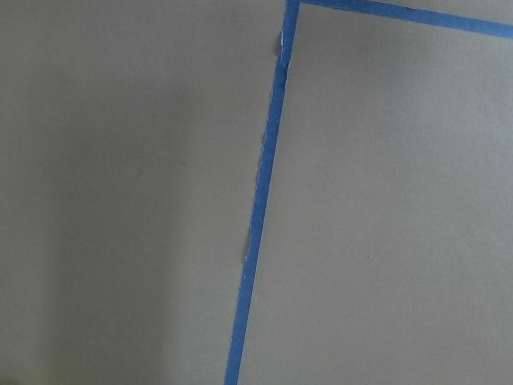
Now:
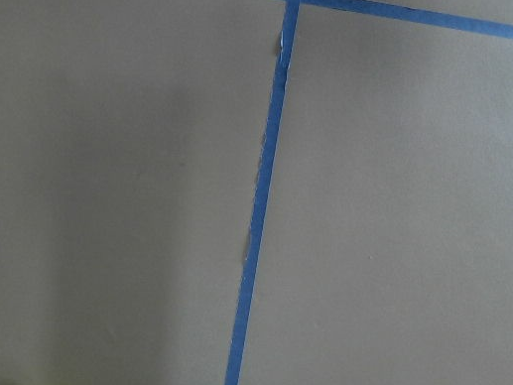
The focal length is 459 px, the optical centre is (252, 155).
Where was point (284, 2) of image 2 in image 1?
[284, 1]
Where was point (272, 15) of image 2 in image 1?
[272, 14]
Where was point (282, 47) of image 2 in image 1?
[282, 46]
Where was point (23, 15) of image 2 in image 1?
[23, 14]
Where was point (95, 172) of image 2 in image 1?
[96, 170]
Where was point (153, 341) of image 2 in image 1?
[153, 340]
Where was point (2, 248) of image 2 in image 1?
[2, 247]
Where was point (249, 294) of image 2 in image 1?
[249, 292]
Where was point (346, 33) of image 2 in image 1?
[346, 32]
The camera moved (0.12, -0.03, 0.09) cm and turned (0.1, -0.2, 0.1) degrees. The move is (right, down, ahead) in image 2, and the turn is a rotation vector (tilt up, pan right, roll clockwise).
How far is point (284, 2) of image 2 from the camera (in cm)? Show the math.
Match in image 1: (284, 1)
Lens distortion: small
Corrected for the turn = (284, 1) rotated by (-0.1, 0.2, -0.1) degrees = (285, 2)
Disparity in x = 285 - 284 = 1 px, too small to triangulate
Depth by eye ≈ 34.4 cm
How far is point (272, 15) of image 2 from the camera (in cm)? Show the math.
Match in image 1: (272, 14)
Lens distortion: small
Corrected for the turn = (272, 14) rotated by (-0.1, 0.2, -0.1) degrees = (273, 15)
Disparity in x = 273 - 272 = 1 px, too small to triangulate
Depth by eye ≈ 34.3 cm
